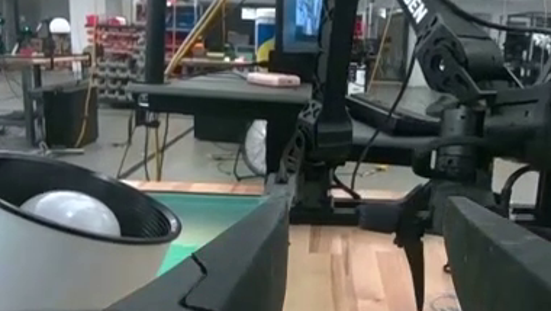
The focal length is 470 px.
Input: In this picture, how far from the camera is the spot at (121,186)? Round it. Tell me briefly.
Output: In this image, the depth of the spot at (121,186) is roughly 31 centimeters.
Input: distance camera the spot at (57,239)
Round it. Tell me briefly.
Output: Relative to the camera, the spot at (57,239) sits at a depth of 21 centimeters.
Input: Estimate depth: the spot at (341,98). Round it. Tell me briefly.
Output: The estimated depth of the spot at (341,98) from the camera is 65 centimeters.
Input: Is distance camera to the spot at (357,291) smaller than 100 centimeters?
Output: yes
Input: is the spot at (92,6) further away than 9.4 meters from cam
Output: no
